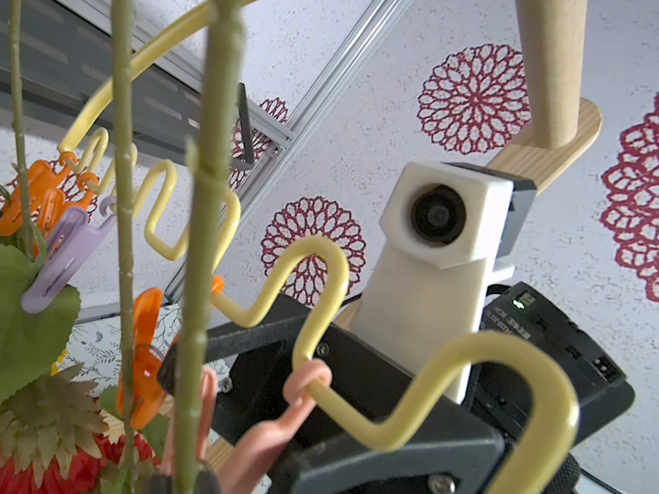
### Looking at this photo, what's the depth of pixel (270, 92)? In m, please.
The distance between the lens and pixel (270, 92) is 0.734 metres.

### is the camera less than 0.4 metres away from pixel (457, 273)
Yes.

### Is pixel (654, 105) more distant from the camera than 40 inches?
No.

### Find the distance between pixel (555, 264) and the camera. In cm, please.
The range from the camera to pixel (555, 264) is 80.2 centimetres.

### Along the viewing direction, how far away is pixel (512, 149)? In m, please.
Pixel (512, 149) sits 0.461 metres from the camera.

